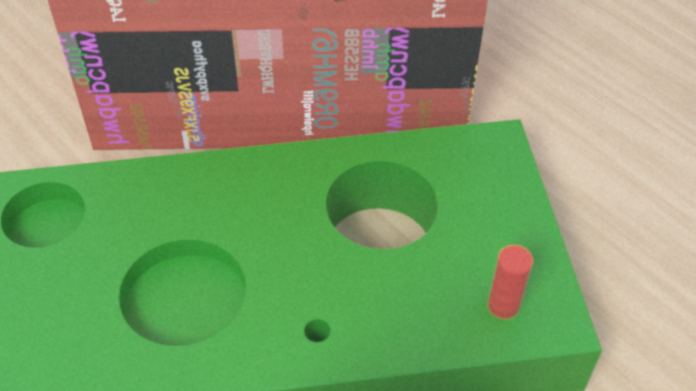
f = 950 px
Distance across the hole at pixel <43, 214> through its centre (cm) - 2.5 centimetres
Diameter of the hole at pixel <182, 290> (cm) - 3.6 centimetres
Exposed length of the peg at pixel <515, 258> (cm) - 2.3 centimetres
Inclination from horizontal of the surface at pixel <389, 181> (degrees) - 90°
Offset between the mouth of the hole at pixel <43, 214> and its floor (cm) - 0.9 centimetres
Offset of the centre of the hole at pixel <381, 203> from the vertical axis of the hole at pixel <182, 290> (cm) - 6.5 centimetres
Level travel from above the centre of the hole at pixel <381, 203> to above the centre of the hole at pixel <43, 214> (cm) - 10.2 centimetres
